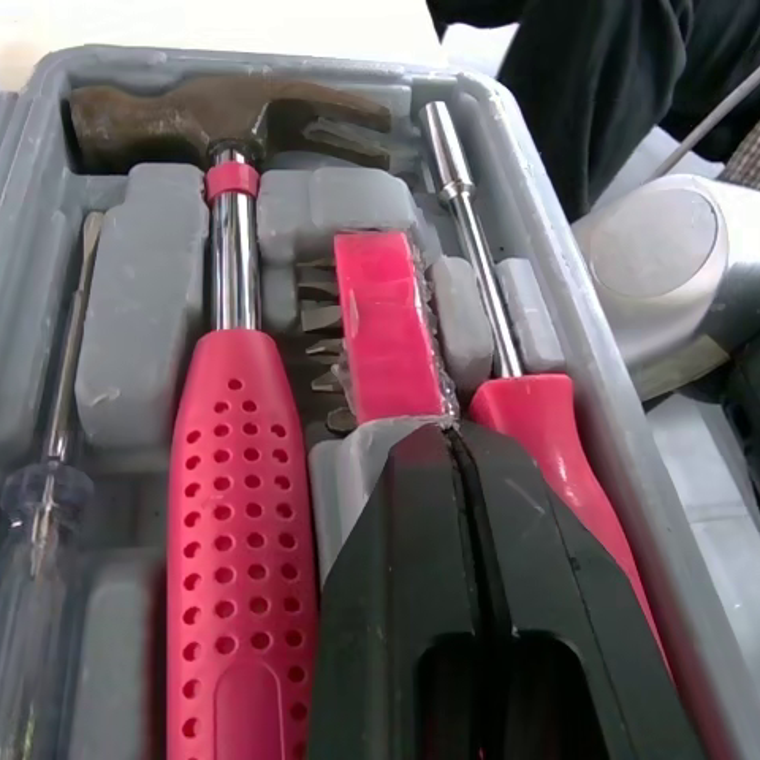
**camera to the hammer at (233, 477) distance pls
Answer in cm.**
About 9.4 cm

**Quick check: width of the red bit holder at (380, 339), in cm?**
About 1.6 cm

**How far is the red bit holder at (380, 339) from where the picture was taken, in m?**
About 0.115 m

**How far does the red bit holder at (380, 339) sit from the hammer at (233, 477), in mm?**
About 37 mm

